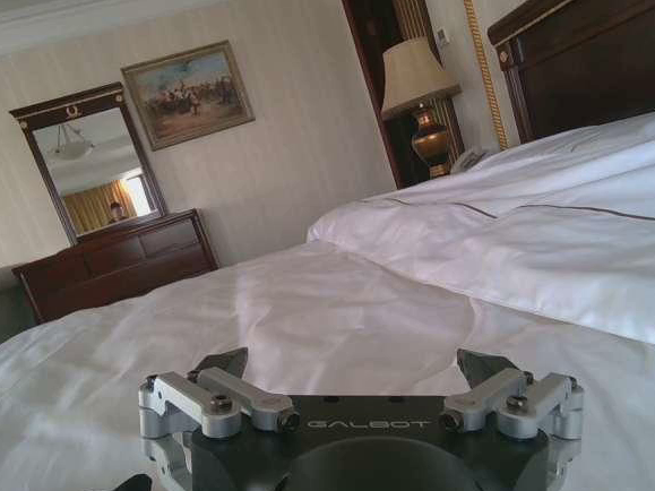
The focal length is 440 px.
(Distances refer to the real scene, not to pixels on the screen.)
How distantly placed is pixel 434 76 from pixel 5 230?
10.047ft

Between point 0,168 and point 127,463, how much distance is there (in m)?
3.520

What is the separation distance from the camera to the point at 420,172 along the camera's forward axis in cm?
354.9

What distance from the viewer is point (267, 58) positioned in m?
3.450

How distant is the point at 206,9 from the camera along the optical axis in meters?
3.335

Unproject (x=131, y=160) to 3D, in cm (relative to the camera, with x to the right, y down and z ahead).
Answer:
(-142.9, -62.5, 326.5)

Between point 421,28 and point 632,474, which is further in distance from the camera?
point 421,28

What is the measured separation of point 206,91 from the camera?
3.368 metres

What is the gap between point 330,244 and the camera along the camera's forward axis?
127.6 cm

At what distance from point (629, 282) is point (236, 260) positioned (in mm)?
3320

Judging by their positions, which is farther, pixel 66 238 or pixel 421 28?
pixel 66 238

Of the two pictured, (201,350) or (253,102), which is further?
(253,102)

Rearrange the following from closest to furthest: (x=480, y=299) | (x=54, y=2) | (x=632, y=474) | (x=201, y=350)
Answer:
(x=632, y=474)
(x=480, y=299)
(x=201, y=350)
(x=54, y=2)

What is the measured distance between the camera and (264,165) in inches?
137.87

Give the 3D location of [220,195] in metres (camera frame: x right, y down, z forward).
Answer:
(-0.826, -0.388, 3.447)

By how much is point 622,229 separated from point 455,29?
213.9cm

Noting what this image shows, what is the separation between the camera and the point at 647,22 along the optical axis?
127.8cm

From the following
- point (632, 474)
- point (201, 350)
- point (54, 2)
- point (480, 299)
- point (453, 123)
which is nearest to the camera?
point (632, 474)

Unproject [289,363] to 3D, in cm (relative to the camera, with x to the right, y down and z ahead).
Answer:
(-4.3, 13.3, 49.7)

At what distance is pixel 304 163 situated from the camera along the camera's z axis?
3.563m

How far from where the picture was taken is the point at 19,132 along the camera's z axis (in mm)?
3134

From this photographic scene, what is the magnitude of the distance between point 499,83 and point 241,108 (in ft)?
6.621

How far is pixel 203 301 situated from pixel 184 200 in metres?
2.575
